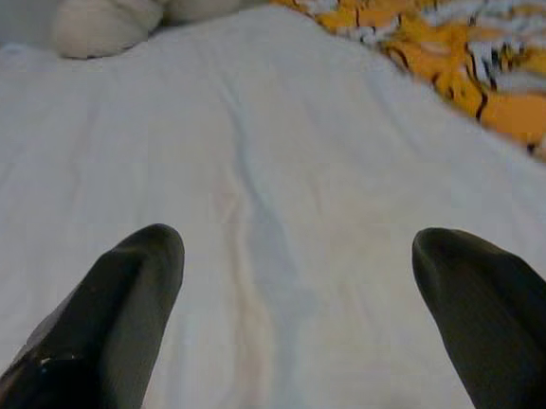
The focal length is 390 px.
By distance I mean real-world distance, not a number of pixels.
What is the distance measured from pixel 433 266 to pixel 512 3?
0.86 m

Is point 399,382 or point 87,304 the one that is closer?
point 87,304

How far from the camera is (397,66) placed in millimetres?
569

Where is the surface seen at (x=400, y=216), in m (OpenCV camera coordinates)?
(0.104, 0.010, 0.317)

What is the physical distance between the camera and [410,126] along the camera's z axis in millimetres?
433

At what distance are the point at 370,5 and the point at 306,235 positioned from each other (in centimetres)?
71.8

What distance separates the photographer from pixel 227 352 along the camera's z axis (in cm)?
23.8

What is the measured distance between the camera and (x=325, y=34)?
0.74 meters

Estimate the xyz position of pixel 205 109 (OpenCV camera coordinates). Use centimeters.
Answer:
(-9.4, -13.1, 53.3)

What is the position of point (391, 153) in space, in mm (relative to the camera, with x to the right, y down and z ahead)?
(119, -51, 395)

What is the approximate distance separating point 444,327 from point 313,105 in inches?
17.41

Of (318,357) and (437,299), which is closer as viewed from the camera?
(437,299)

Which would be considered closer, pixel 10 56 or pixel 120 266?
pixel 120 266

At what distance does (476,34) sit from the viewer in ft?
1.97

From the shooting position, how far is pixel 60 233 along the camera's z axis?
1.154 feet

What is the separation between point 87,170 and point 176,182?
11.9 cm

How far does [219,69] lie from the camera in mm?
654

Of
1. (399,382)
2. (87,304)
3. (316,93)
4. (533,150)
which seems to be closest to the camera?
(87,304)

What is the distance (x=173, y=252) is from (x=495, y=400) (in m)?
0.07

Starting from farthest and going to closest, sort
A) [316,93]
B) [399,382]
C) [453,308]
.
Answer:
1. [316,93]
2. [399,382]
3. [453,308]

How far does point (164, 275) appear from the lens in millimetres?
87

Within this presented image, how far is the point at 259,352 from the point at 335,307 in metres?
0.06

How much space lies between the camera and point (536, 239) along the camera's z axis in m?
0.28
